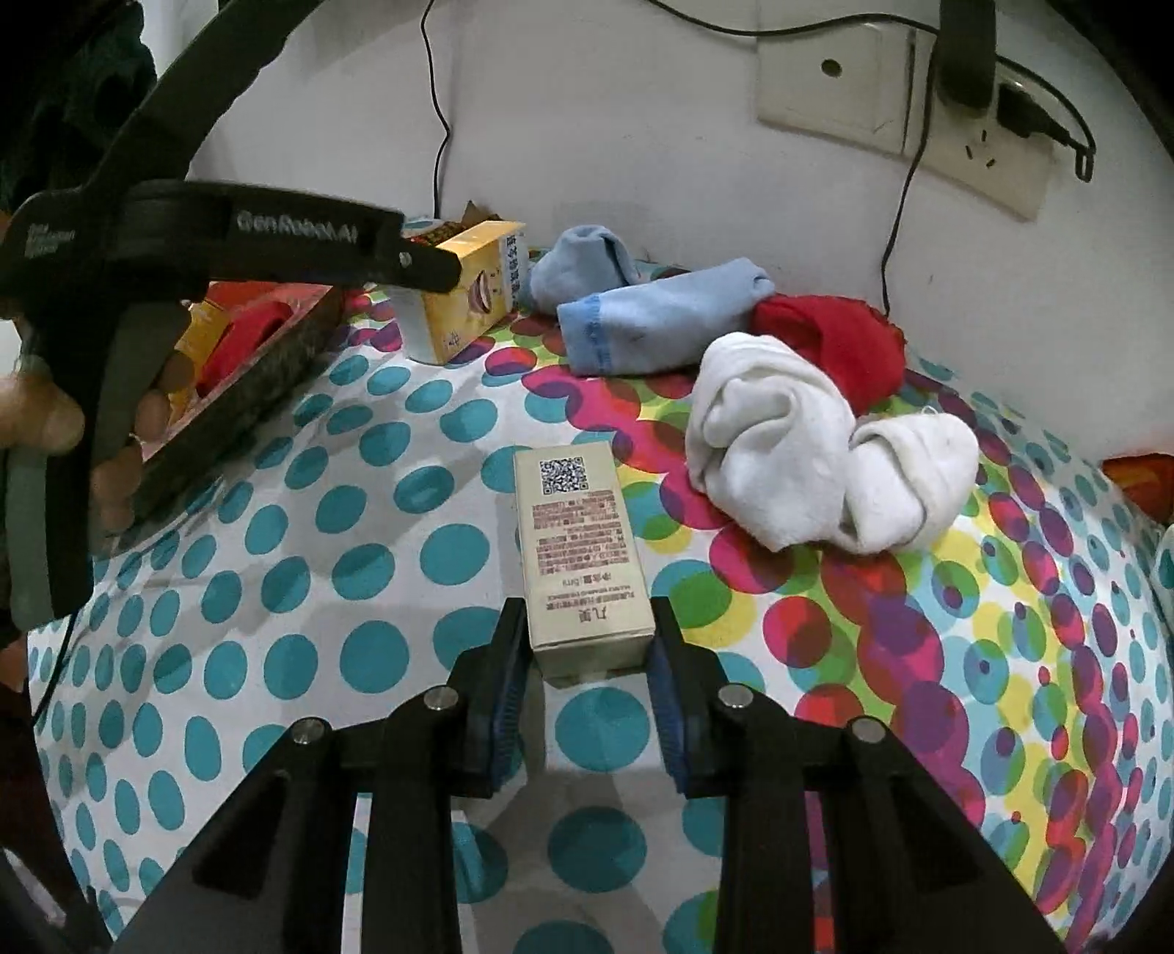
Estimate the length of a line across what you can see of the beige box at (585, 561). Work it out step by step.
Physical span ~ 3.1 cm
Opposite edges: (522, 570), (638, 554)
Apparent span = sqrt((638 - 522)**2 + (570 - 554)**2) = 117 px
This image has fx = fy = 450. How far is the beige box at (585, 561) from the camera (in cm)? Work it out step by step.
Distance = focal length * physical span / apparent span = 450 * 3.1 / 117 = 11.9 cm
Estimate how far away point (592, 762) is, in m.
0.12
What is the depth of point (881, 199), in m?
0.19
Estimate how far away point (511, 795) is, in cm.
11.2
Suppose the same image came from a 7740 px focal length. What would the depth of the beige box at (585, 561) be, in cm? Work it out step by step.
Distance = focal length * physical span / apparent span = 7740 * 3.1 / 117 = 205.1 cm
